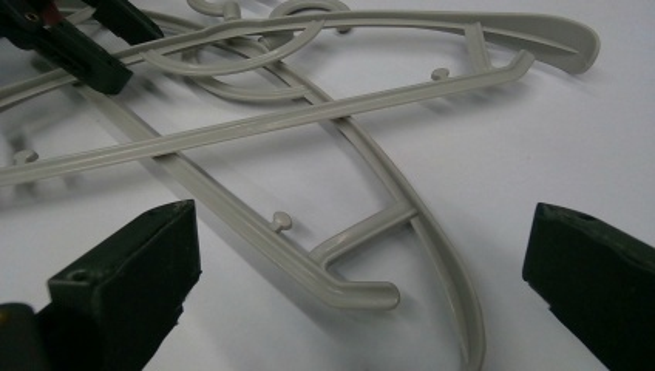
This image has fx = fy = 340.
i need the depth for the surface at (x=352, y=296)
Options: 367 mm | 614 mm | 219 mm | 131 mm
131 mm
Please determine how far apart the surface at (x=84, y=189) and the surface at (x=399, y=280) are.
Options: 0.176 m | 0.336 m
0.176 m
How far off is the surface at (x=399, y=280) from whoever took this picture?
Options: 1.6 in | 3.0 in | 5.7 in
5.7 in
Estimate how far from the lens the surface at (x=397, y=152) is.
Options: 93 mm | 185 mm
185 mm
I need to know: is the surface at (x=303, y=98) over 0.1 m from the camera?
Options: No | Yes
Yes
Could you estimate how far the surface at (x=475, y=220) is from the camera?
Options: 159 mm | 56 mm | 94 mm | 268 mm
159 mm
